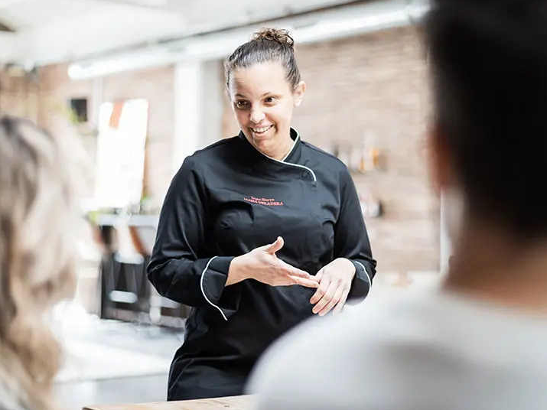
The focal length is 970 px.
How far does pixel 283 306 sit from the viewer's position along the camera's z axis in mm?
2566

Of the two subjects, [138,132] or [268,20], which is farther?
[138,132]

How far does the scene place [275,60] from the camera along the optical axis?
105 inches

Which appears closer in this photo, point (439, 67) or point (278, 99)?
point (439, 67)

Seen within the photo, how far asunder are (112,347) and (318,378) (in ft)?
30.7

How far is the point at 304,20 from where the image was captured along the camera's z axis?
29.9 ft

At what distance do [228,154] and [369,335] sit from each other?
1930 mm

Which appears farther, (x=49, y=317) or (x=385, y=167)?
(x=385, y=167)

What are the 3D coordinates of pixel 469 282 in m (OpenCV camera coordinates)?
(0.16, 0.06, 0.79)

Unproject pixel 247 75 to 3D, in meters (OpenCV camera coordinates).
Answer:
(-0.07, -0.35, 2.64)

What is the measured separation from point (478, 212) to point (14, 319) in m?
0.77

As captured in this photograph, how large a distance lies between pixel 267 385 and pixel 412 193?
8.56m

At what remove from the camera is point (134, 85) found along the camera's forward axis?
13074 millimetres

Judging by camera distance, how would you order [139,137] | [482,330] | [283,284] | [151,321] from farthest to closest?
[139,137] > [151,321] > [283,284] > [482,330]

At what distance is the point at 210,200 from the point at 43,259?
127 cm

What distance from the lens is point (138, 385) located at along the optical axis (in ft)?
25.6

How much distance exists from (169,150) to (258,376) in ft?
38.1

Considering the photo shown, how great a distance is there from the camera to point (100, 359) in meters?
9.10

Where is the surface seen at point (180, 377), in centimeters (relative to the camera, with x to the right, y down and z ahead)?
(-25, 46, 256)

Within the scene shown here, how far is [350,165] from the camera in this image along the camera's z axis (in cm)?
979

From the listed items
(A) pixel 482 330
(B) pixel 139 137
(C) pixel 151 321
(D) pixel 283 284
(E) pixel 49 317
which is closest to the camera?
(A) pixel 482 330

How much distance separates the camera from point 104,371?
8.41 meters

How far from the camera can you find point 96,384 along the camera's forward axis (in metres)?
7.82
